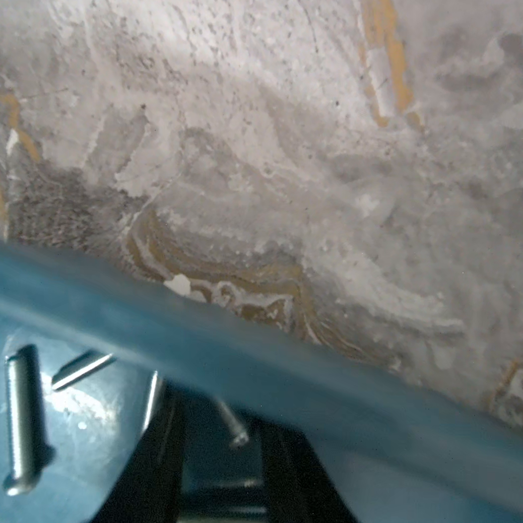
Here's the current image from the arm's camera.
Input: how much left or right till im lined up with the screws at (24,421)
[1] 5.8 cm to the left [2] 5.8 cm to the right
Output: 1
